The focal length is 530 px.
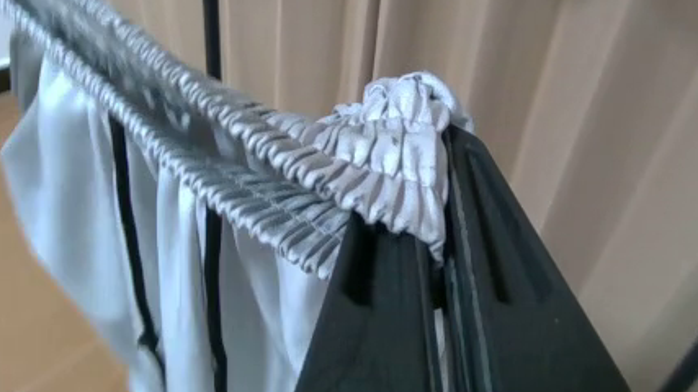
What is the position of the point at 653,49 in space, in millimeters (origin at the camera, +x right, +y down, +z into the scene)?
(378, -181, 623)

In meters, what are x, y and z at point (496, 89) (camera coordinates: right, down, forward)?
(0.218, -0.158, 0.763)

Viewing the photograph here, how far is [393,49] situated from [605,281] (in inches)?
20.59

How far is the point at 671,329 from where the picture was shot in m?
0.848

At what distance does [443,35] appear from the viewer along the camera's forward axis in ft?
2.645

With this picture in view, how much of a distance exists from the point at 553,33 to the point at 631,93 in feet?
0.437

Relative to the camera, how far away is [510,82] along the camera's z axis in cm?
75.6

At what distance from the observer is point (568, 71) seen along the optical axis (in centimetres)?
72.5

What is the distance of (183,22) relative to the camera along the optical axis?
1.109 metres

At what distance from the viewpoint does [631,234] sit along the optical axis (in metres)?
0.790

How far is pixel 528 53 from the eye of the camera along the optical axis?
0.724 meters

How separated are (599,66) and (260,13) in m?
0.627

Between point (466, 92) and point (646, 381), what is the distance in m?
0.634

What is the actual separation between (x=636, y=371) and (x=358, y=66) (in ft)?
2.437

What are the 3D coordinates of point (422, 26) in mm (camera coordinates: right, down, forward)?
(115, -262, 805)

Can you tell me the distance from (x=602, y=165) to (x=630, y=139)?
0.205 feet

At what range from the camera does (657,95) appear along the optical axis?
645 mm

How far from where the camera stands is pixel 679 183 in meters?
0.704
